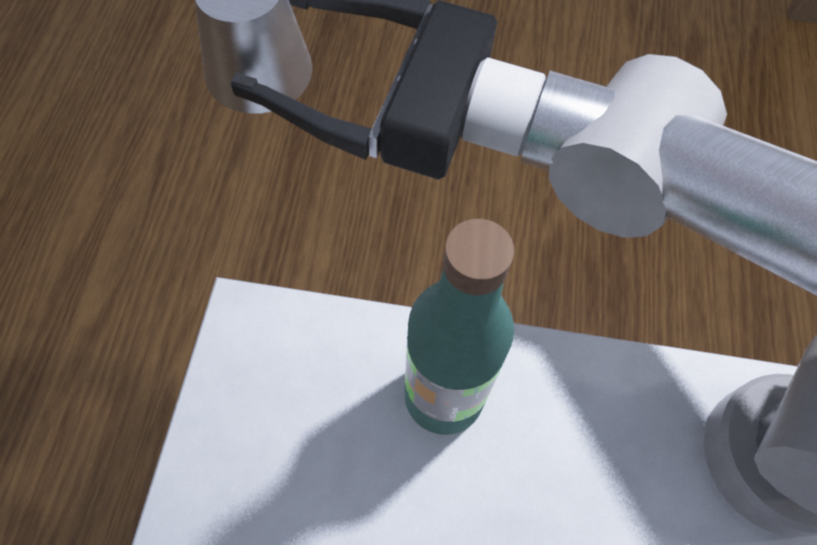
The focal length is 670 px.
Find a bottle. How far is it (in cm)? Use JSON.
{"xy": [459, 330], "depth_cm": 34.0}
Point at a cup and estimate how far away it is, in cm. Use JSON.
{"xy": [251, 48], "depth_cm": 45.1}
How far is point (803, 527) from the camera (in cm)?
43.5
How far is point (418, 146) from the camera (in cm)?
42.9
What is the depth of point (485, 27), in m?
0.456
